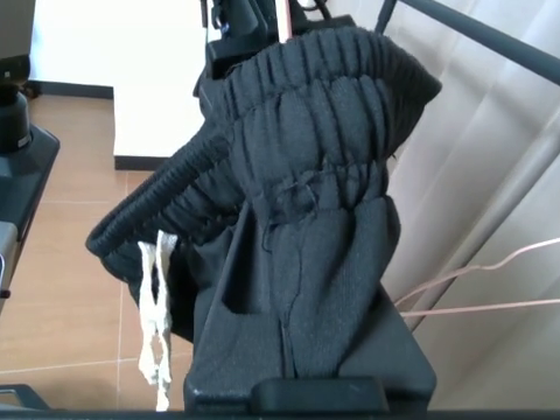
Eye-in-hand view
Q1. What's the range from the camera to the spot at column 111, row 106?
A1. It's 96.4 inches away.

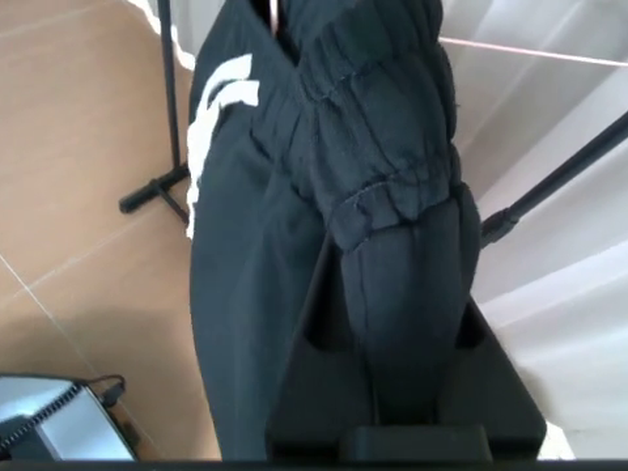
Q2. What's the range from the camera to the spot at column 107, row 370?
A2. It's 44.3 inches away.

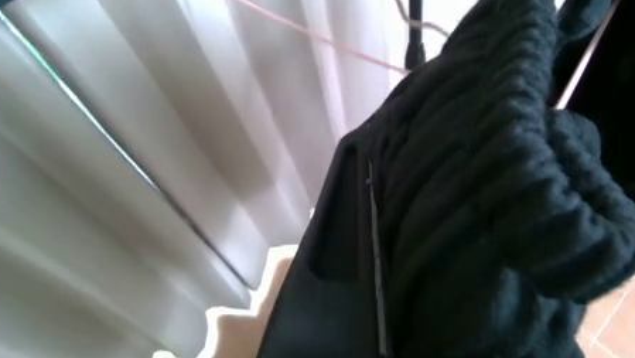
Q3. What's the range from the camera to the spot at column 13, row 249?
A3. It's 30.7 inches away.

